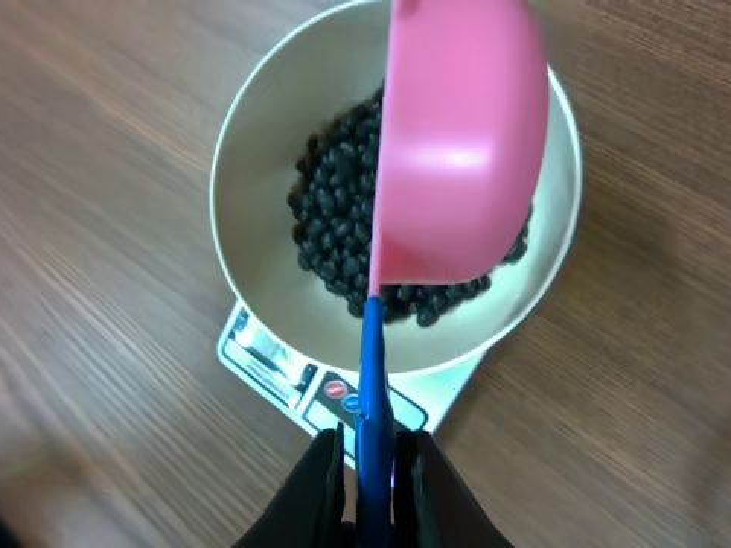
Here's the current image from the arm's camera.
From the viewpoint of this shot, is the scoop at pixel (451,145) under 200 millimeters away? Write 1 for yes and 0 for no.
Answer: 1
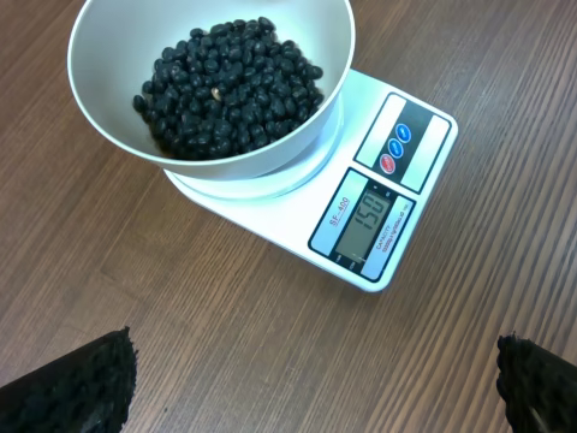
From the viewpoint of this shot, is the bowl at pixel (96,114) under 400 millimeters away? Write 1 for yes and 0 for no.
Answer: 1
